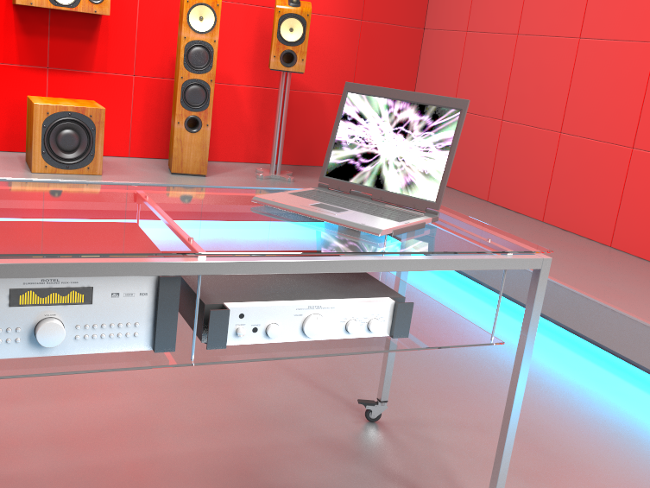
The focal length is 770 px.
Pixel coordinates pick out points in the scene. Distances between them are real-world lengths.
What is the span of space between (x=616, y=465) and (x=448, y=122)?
1.15 metres

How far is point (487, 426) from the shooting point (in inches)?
92.6

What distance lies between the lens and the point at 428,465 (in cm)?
208

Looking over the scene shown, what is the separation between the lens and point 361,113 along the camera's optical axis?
6.25 feet

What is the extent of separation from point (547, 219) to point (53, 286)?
349 centimetres

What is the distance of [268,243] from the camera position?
143 cm

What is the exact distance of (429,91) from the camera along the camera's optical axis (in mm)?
5314

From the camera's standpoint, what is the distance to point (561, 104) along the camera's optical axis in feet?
13.8

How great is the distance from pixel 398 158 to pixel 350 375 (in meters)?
0.99

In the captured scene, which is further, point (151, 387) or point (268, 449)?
point (151, 387)

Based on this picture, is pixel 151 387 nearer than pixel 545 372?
Yes

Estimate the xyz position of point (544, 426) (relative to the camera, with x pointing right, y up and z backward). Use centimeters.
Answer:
(68, -57, -240)

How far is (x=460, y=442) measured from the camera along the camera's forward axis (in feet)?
7.31

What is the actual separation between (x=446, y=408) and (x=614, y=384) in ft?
2.50

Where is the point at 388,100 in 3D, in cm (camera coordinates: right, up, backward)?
(15, 35, -187)

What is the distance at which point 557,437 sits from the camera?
234 centimetres

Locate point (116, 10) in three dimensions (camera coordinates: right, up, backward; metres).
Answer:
(-1.22, 1.37, -4.45)

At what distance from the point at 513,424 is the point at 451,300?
1.81 m

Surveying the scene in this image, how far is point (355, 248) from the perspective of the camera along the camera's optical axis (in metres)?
1.47

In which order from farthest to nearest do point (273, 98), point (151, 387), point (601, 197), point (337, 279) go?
point (273, 98) → point (601, 197) → point (151, 387) → point (337, 279)

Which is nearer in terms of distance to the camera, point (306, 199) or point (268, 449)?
point (306, 199)

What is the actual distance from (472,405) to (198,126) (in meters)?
2.48

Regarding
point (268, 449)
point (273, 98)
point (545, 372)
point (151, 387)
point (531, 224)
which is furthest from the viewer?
point (273, 98)
